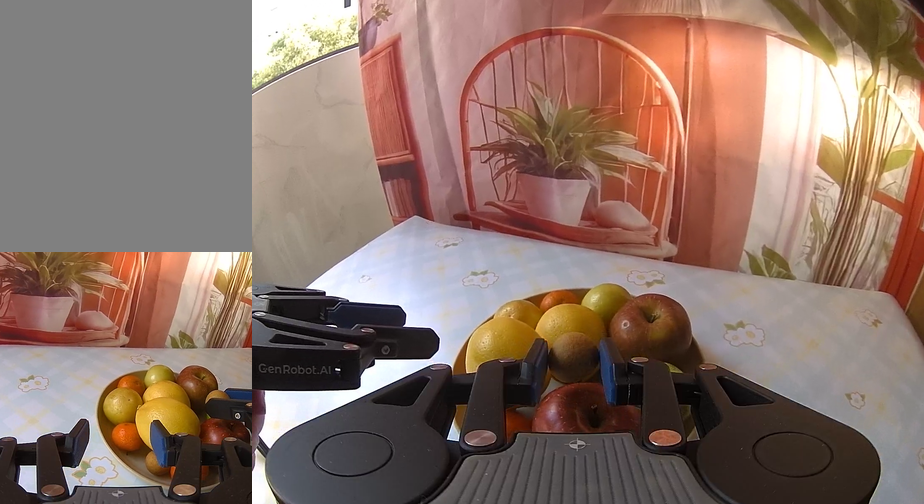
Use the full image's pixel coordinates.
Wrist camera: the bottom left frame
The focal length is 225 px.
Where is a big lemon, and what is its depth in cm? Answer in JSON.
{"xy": [168, 417], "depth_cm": 19.0}
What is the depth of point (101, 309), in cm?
49.1
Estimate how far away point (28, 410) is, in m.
0.264
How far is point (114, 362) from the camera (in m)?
0.391
